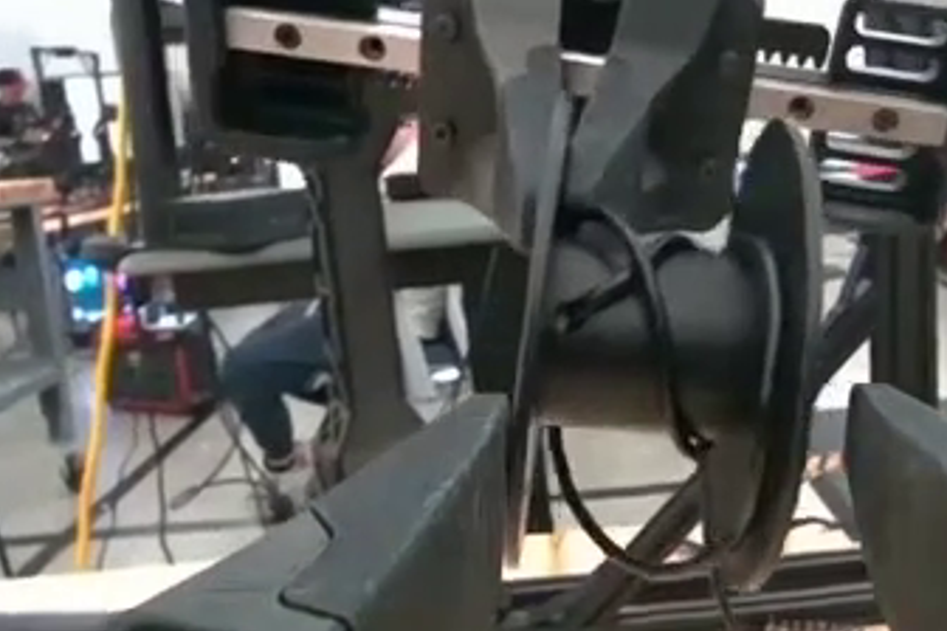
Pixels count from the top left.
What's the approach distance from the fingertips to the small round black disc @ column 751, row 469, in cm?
0.6 cm
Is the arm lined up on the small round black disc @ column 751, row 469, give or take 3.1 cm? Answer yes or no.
yes
